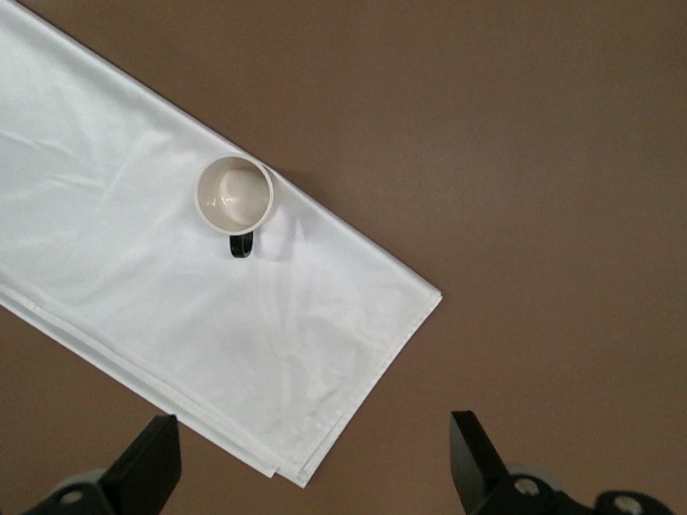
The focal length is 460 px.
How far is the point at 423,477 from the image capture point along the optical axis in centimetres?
65.4

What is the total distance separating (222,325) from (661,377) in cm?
61.7

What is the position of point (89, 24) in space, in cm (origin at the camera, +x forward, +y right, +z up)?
(60.3, -33.7, 31.0)

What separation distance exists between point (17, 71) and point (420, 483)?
78.7 centimetres

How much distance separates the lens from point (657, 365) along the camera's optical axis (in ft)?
2.093

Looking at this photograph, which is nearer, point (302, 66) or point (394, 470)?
point (302, 66)

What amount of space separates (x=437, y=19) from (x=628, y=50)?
0.847 feet

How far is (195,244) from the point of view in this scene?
2.052 feet

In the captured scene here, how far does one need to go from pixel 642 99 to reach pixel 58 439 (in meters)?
0.931

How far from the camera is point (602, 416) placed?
0.644m

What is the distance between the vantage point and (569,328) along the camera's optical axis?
63.4cm

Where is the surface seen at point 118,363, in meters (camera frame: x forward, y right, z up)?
(0.634, -0.310, -0.146)

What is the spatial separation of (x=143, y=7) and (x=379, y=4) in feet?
1.029

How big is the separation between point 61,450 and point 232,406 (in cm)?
25.2

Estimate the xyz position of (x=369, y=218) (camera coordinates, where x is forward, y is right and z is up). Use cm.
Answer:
(62.4, 3.5, 5.3)

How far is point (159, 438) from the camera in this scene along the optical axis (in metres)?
0.135

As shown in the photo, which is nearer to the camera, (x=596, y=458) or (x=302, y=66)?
(x=302, y=66)

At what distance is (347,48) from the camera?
0.605 meters

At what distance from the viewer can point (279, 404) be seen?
64.3 centimetres

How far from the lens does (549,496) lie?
101mm
